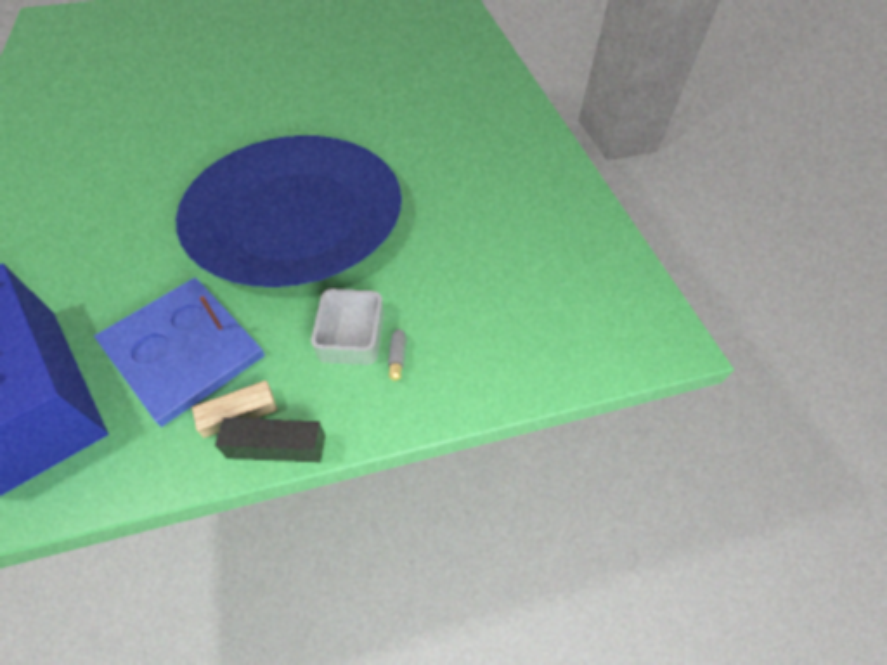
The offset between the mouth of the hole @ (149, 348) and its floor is 0.5 centimeters.
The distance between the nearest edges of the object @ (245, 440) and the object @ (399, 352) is 7.6 centimeters.
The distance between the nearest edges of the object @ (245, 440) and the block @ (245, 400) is 0.5 centimeters.
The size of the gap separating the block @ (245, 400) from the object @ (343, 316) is 5.1 centimeters.
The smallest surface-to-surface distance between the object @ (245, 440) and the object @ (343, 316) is 7.4 centimeters.
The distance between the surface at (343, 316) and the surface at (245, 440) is 15.9 centimeters.
